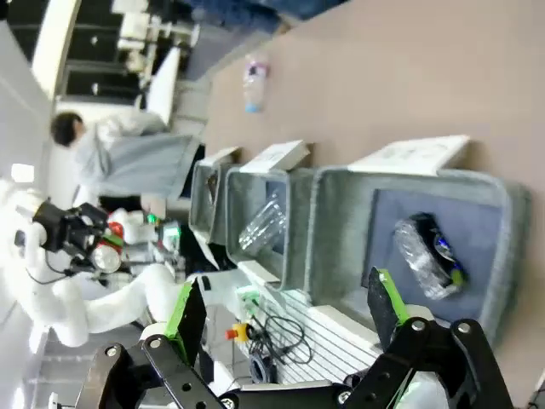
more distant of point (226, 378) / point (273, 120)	point (226, 378)
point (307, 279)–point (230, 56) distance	3200 millimeters
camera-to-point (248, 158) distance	869 millimeters
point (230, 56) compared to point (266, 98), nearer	point (266, 98)
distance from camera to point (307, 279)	468 millimeters
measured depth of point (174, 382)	78 millimeters
